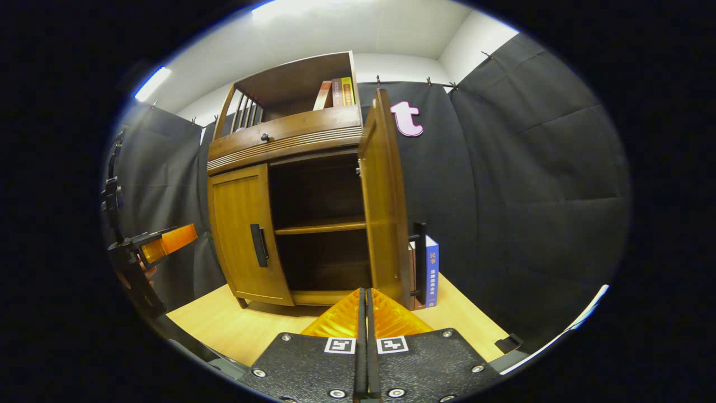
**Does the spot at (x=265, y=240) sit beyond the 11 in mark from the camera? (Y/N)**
Y

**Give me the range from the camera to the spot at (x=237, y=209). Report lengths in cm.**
About 49.1 cm

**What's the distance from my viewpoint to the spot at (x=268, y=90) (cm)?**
About 69.5 cm

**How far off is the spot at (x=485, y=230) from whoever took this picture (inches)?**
About 34.3 in

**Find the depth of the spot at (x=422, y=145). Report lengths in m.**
About 0.957 m

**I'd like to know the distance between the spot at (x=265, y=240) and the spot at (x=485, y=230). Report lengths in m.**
About 1.112 m

